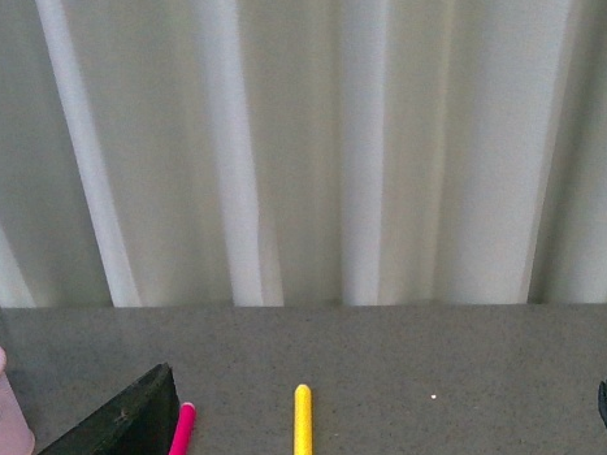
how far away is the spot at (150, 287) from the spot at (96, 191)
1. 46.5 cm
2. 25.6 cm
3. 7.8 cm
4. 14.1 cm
4
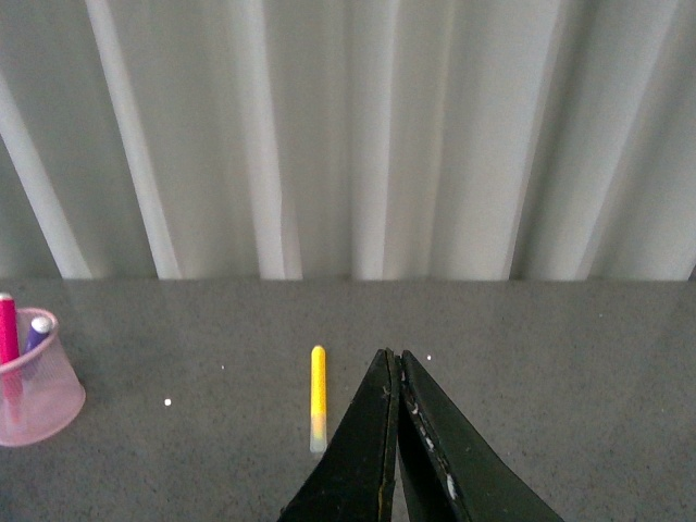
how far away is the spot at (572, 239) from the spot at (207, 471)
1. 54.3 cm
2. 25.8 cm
1
